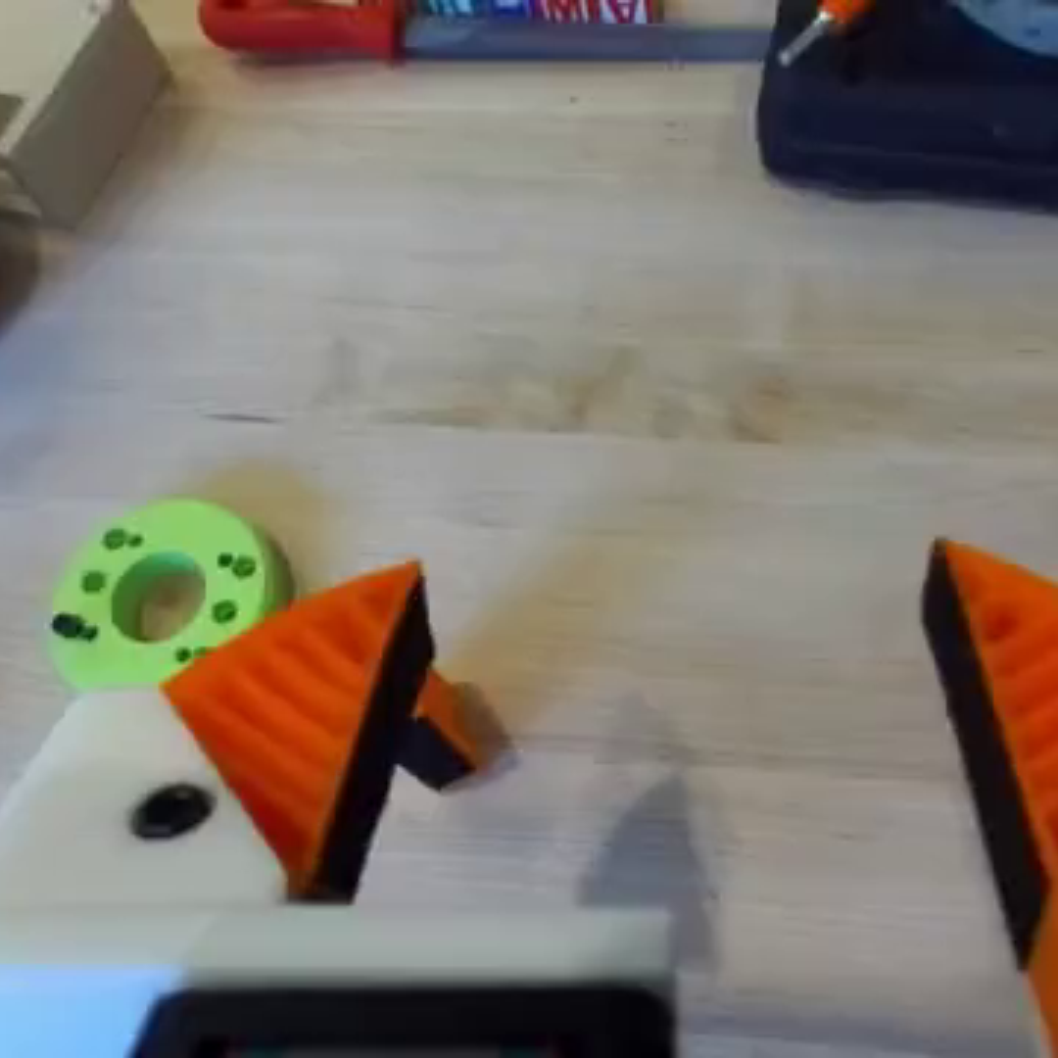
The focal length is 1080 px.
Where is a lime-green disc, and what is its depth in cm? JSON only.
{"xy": [186, 542], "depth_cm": 43.2}
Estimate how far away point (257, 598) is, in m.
0.420
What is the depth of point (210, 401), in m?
0.484
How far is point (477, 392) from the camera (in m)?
0.476
